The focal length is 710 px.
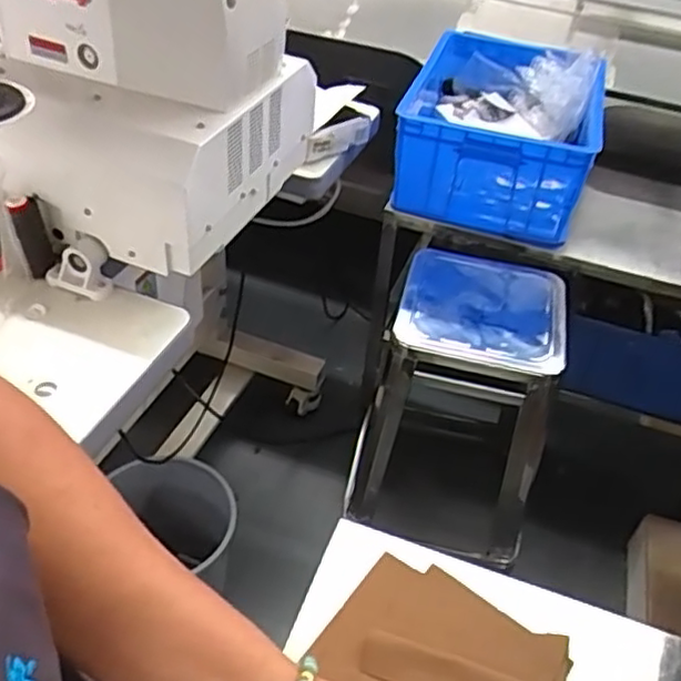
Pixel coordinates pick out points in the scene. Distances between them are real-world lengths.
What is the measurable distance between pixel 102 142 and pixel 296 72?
1.057 ft

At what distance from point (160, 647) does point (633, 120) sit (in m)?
1.57

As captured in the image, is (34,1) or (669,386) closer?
(34,1)

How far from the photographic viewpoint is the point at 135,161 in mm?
869

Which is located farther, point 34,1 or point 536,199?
point 536,199

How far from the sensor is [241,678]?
0.31m

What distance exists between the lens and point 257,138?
0.98 m

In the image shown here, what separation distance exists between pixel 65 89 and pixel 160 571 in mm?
769

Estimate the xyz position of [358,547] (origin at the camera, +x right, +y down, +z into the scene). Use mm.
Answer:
(21, 240, 830)

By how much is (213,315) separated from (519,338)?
2.616 feet

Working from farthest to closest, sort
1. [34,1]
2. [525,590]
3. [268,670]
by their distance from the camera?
[34,1]
[525,590]
[268,670]

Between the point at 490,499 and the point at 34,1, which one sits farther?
the point at 490,499

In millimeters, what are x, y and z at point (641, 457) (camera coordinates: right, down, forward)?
(670, 260, 1589)

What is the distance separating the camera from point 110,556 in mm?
316

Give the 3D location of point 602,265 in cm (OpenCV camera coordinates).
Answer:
(49.7, -14.2, 135.4)

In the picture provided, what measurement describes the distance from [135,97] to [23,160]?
0.17m

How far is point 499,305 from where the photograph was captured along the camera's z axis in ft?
4.17

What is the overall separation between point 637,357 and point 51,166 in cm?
114.7

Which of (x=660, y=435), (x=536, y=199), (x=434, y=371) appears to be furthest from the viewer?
(x=660, y=435)

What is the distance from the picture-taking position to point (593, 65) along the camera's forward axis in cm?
147.8

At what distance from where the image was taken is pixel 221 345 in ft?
5.77

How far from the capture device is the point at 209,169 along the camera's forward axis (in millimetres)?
872

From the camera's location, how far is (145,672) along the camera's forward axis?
304mm
